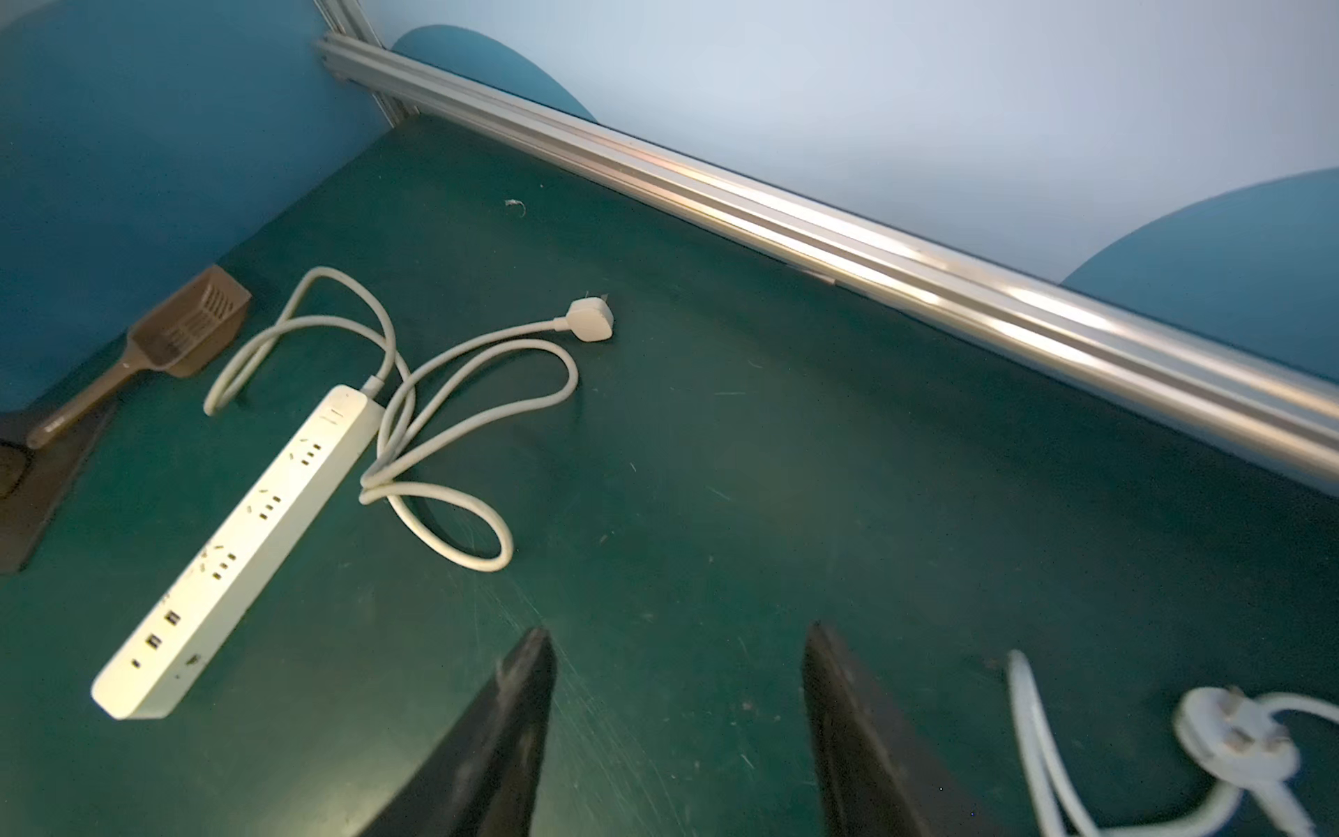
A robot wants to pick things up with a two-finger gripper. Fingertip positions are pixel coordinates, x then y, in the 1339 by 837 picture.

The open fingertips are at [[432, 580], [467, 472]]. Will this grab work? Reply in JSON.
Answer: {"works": true}

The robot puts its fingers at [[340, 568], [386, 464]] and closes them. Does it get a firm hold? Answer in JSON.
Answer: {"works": false, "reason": "slips"}

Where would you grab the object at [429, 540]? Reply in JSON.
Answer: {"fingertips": [[427, 562], [469, 483]]}

